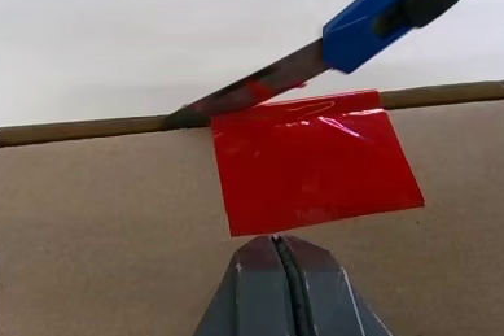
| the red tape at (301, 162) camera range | 12.0 centimetres |
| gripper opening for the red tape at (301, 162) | 4.5 centimetres |
